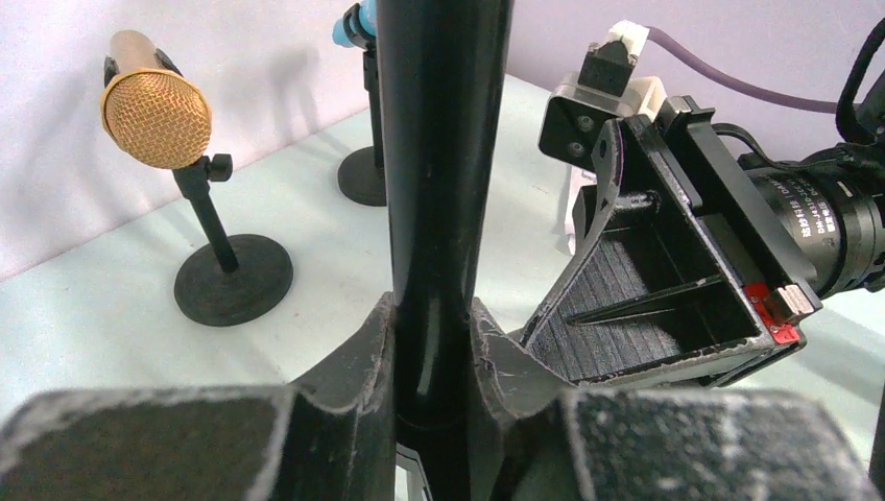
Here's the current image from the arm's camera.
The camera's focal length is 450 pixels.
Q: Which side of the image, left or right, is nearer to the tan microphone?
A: left
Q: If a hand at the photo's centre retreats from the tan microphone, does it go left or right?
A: right
